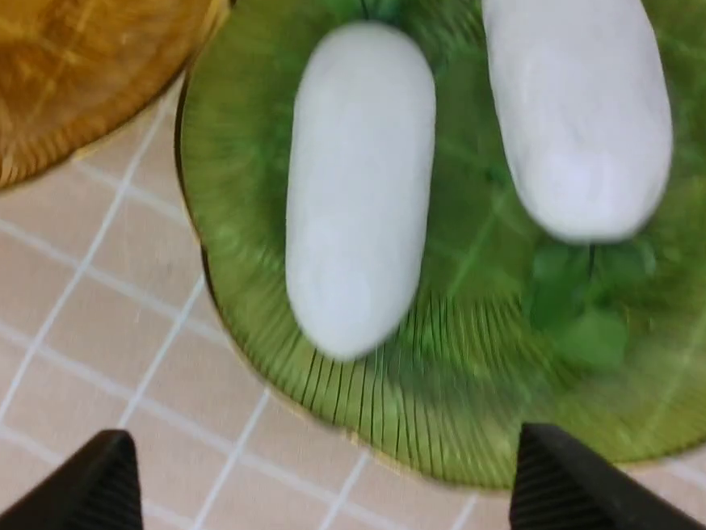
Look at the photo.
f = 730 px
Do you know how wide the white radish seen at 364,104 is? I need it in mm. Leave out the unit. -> 51
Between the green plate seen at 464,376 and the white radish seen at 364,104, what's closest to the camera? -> white radish
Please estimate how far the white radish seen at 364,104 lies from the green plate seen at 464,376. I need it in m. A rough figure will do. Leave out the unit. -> 0.12
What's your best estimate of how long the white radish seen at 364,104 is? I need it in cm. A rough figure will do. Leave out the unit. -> 13
